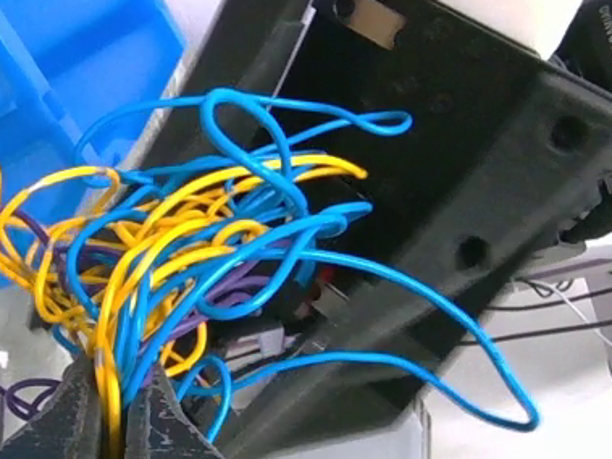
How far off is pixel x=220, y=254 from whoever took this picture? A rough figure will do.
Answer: Roughly 5 inches from the viewpoint.
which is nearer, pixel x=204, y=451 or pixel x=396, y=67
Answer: The nearer one is pixel x=204, y=451.
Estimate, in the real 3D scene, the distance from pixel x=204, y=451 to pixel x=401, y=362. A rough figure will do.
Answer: Roughly 3 inches in a straight line.
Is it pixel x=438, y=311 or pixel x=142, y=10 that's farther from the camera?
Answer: Pixel x=142, y=10 lies farther out.
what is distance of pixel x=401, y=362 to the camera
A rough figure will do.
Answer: 7 inches from the camera.
